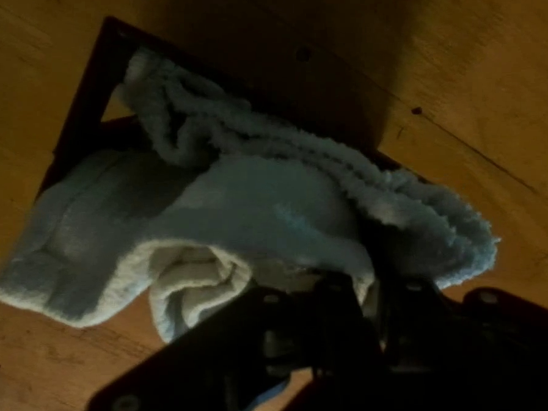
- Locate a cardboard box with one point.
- No cardboard box in this image.
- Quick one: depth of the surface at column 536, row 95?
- 10.8 inches.
